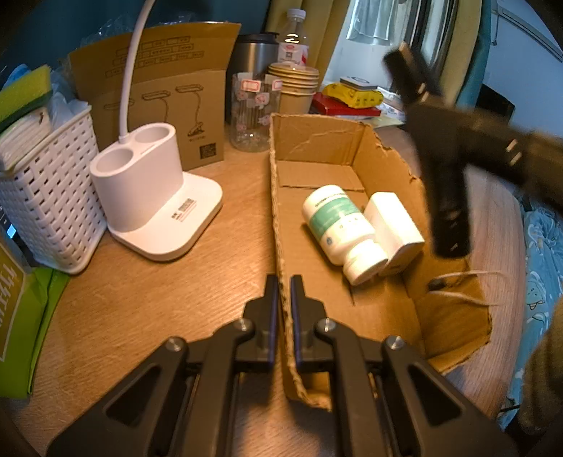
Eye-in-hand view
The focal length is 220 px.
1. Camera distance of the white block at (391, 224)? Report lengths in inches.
approximately 6.1 inches
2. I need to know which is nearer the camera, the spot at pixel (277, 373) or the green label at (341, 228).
the spot at pixel (277, 373)
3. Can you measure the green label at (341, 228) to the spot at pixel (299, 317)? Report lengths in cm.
approximately 8.6 centimeters
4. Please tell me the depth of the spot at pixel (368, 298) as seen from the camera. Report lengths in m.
approximately 0.159 meters
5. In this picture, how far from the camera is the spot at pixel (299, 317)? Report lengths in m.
approximately 0.086 meters
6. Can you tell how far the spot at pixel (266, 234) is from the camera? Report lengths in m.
approximately 0.194 meters
